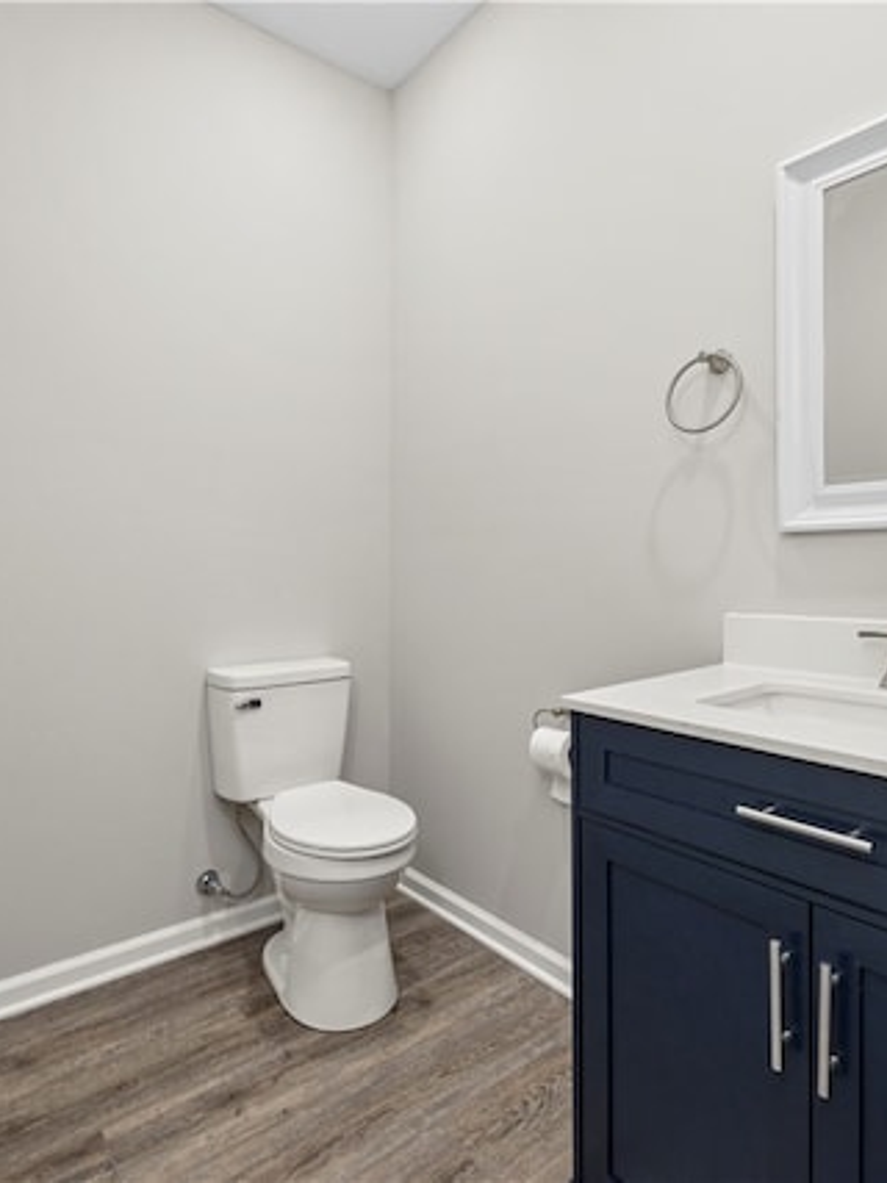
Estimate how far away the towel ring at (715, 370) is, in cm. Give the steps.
Endpoints: (702, 349), (702, 435)
Actual span ≈ 17.6 cm
Span in pixels = 435 - 349 = 86 px
Focal length ≈ 750 px
Depth = focal length · actual span / span in pixels = 750 · 17.6 / 86 = 153.5 cm
